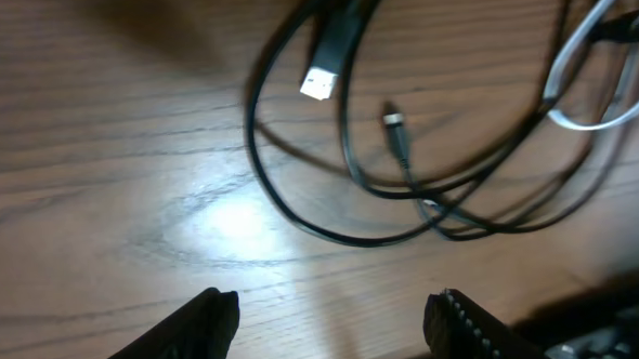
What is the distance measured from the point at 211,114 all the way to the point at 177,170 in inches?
1.27

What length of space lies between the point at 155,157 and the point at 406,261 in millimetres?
162

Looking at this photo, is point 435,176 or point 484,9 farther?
point 435,176

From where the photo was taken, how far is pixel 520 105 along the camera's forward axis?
0.669 ft

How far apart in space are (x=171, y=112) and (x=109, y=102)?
0.079 ft

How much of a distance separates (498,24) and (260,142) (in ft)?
0.45

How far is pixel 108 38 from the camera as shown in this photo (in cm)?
14.2

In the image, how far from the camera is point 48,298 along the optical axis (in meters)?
0.18

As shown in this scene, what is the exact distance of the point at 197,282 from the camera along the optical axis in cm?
19.8

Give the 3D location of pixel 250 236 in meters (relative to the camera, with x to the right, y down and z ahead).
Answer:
(-0.038, 0.031, 0.194)

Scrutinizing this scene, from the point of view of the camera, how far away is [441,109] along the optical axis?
7.56 inches

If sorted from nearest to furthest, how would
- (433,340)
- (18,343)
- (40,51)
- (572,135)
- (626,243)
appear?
(433,340)
(40,51)
(18,343)
(572,135)
(626,243)

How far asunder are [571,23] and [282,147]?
0.17 metres

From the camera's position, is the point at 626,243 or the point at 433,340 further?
the point at 626,243

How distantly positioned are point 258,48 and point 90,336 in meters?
0.18

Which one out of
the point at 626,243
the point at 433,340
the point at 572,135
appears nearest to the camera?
the point at 433,340

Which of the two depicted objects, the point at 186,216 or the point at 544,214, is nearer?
the point at 186,216

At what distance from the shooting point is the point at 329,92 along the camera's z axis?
17.3cm

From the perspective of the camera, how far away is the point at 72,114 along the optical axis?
150 millimetres

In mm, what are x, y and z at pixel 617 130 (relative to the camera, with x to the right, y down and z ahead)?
(205, -34, 232)

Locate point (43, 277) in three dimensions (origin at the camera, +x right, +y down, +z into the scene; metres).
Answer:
(-0.135, 0.048, 0.175)

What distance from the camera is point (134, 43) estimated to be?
0.14 m

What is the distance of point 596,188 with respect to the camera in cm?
25.0
